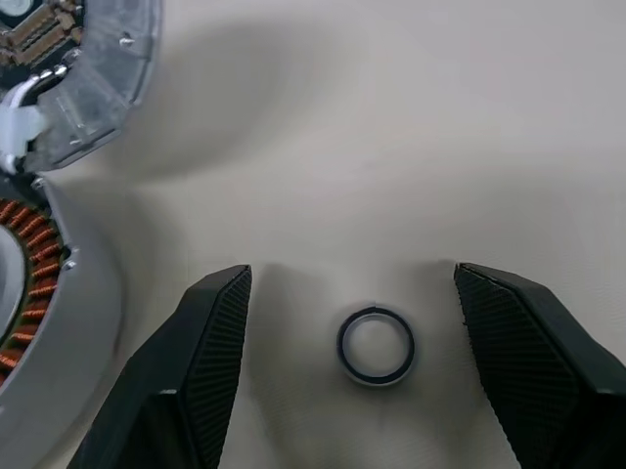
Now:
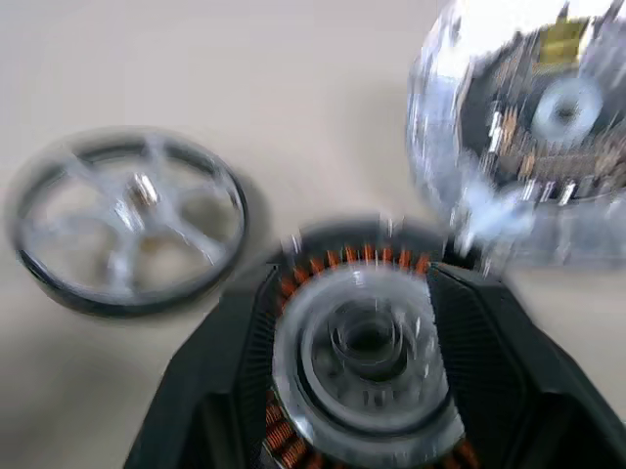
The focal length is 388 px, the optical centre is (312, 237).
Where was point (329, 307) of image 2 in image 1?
out of view
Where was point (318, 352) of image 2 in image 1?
out of view
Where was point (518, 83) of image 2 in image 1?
out of view
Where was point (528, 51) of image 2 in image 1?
out of view
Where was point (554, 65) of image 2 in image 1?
out of view
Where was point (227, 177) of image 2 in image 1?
out of view
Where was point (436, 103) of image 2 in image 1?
out of view
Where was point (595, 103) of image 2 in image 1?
out of view
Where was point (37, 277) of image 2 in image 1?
out of view
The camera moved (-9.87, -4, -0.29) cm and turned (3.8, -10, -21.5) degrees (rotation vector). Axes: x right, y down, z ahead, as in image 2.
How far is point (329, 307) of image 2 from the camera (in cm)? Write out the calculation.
Same point in image 1: out of view, so can't triangulate
Depth by eye ≈ 12.3 cm
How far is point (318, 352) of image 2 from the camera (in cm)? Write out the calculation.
Same point in image 1: out of view, so can't triangulate
Depth by eye ≈ 11.4 cm
